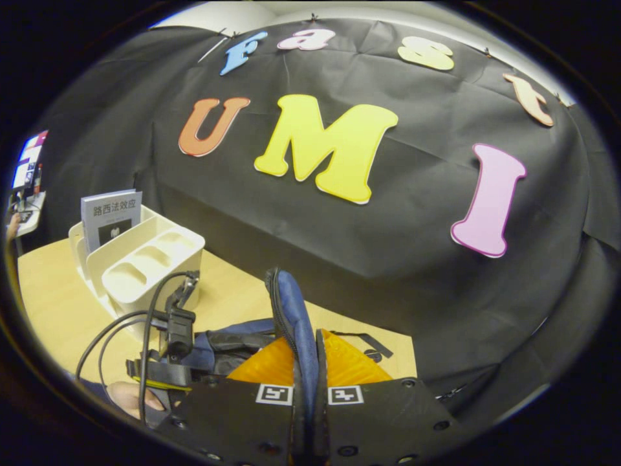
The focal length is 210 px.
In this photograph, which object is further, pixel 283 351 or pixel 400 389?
pixel 283 351

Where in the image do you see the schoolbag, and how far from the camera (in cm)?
[293,317], 12.1 cm

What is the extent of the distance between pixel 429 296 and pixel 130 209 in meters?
0.856

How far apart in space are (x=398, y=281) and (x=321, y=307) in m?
0.251

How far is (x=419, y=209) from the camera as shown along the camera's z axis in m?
0.457

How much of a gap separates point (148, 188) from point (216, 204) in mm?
451

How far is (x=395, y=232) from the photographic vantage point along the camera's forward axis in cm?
48.6

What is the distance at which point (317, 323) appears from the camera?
1.767ft

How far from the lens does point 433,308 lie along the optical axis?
47.8cm

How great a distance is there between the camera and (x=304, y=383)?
73 millimetres

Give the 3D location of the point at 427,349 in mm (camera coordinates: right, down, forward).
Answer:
(364, 395, 482)

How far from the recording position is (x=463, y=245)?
0.413 m

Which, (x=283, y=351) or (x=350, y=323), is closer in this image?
(x=283, y=351)

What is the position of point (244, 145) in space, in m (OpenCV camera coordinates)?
(-0.211, -0.325, 0.613)

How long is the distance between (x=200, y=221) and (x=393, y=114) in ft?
2.412

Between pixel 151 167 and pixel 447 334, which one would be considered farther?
pixel 151 167

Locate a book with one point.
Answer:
(110,217)

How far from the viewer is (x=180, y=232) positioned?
42.2 cm

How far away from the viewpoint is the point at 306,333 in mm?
110
